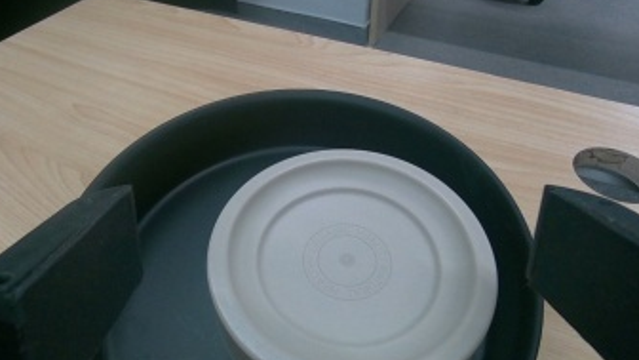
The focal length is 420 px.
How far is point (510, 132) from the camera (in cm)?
29.4
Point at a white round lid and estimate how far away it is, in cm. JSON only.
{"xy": [352, 273], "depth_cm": 11.6}
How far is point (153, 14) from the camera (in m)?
0.445
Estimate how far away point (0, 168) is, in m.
0.288
